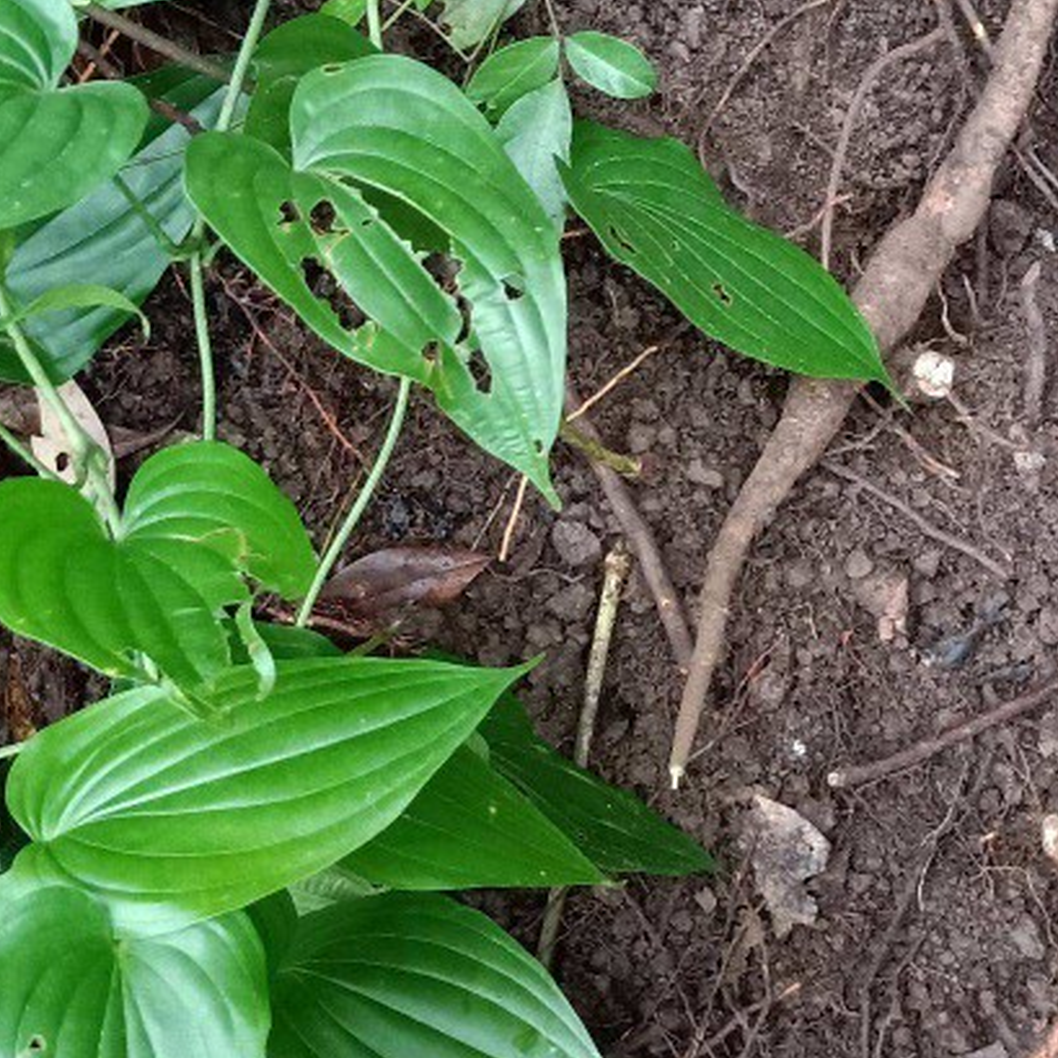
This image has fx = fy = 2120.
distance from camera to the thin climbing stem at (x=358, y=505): 72.8 cm
